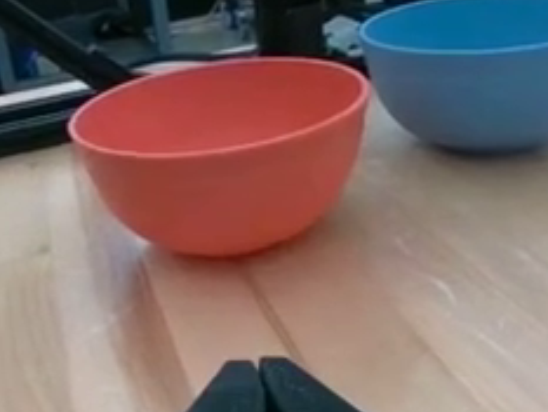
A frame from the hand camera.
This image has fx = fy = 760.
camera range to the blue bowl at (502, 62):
40.2 centimetres
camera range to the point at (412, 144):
49.0 centimetres
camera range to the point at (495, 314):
31.8 centimetres
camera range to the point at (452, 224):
39.1 centimetres
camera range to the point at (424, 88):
42.9 centimetres
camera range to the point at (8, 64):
241.1 centimetres
